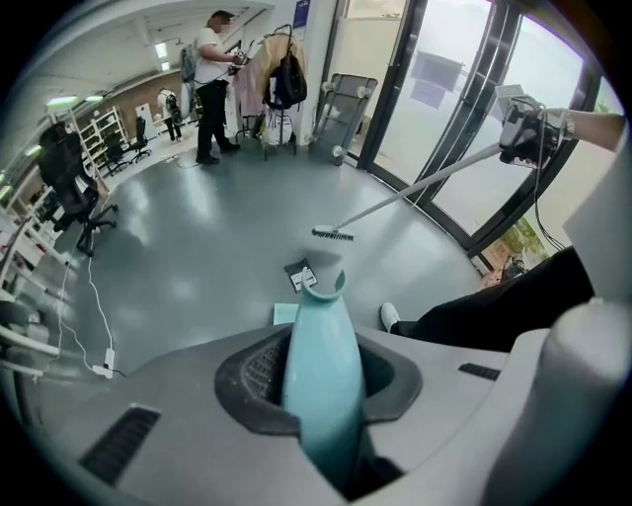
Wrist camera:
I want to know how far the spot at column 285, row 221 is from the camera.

It's about 109.1 cm away.

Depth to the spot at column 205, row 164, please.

146.6 cm from the camera.

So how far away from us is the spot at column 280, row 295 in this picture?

Around 79.0 cm.

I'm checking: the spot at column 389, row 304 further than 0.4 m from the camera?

yes

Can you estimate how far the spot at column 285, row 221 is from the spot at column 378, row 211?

Estimated: 87.8 cm.

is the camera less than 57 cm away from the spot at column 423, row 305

no

